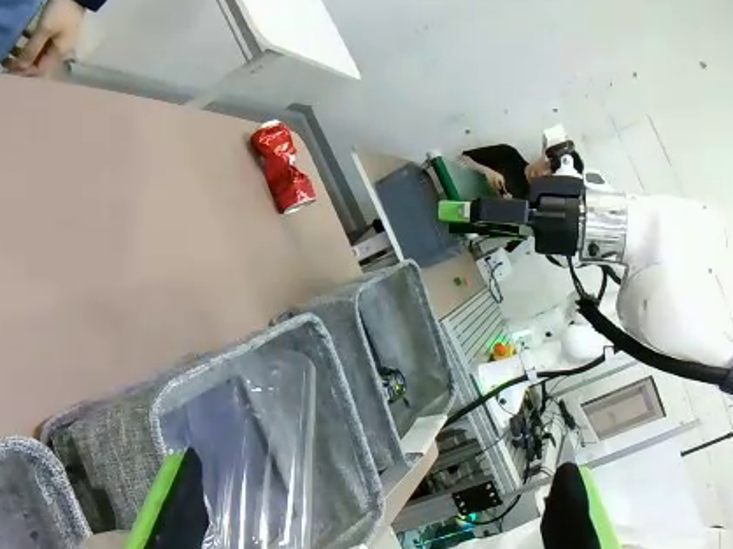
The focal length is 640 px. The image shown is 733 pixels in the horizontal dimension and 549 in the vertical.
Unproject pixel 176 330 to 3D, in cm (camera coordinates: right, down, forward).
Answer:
(-18.1, 5.2, 58.7)

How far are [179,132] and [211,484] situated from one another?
42.4 centimetres

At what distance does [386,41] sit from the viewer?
339.1 cm

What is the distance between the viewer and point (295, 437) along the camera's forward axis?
0.629m

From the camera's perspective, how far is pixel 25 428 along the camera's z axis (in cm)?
39.1

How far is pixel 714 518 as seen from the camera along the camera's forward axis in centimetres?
317.9

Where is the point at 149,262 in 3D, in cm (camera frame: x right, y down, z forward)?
(-20.9, -1.4, 59.2)

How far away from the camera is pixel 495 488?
1.929 m

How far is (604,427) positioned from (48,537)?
2659mm

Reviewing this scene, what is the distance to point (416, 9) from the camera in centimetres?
317.2

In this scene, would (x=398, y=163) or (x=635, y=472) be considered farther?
(x=398, y=163)

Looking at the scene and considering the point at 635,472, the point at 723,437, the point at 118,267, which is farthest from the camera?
the point at 723,437

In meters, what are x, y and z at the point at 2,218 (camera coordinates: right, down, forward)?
(-0.288, -0.049, 0.447)

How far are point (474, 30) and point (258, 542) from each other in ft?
10.754

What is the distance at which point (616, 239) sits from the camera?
27.60 inches

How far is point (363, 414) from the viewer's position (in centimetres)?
70.1

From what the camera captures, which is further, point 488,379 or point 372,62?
point 372,62

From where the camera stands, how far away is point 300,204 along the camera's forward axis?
89.2 cm

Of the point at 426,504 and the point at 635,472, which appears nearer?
the point at 635,472

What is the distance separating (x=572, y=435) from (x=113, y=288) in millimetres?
2448

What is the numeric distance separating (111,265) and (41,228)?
0.079 meters

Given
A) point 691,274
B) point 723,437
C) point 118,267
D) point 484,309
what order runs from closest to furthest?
point 118,267 < point 691,274 < point 484,309 < point 723,437

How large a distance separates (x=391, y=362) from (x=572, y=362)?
1.142m
